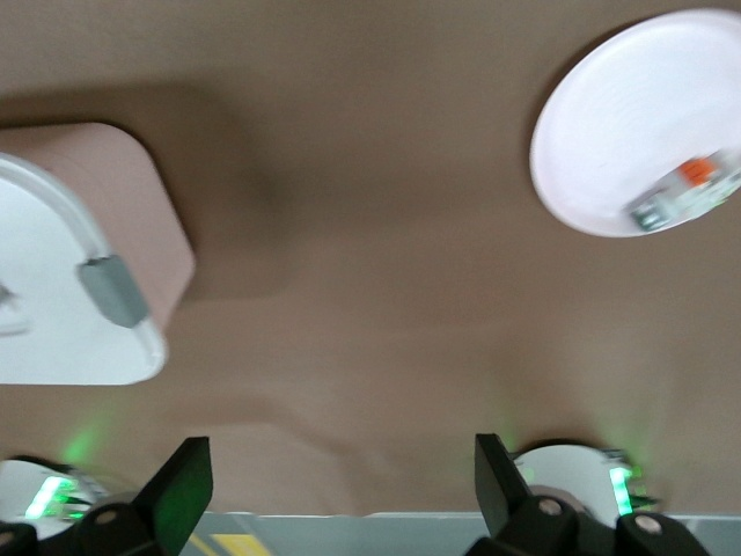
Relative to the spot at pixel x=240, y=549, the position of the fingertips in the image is higher.
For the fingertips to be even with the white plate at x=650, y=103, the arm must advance 219 millimeters.
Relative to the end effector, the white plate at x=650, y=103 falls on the right.
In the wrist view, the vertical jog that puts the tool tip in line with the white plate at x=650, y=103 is 179 millimeters up.
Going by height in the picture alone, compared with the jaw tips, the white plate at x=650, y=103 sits higher.
